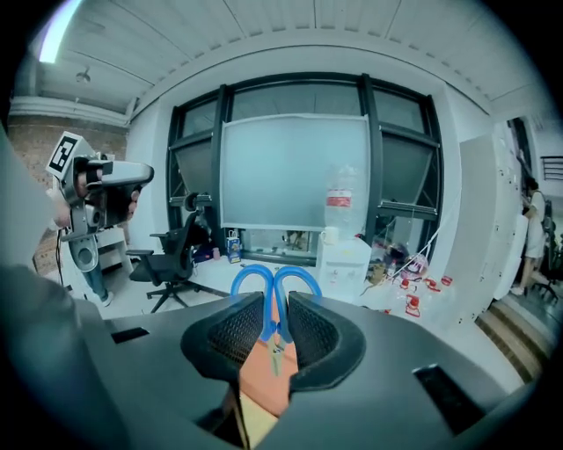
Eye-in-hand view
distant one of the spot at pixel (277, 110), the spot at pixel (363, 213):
The spot at pixel (277, 110).
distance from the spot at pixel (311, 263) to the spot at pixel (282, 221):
0.55 meters.
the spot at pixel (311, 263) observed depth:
1.40 meters.
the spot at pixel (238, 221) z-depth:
1.52 meters.
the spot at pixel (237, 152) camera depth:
1.34 meters.
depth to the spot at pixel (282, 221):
1.42 meters.
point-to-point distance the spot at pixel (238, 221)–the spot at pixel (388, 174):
1.78 meters.
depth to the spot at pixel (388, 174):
1.16 meters.
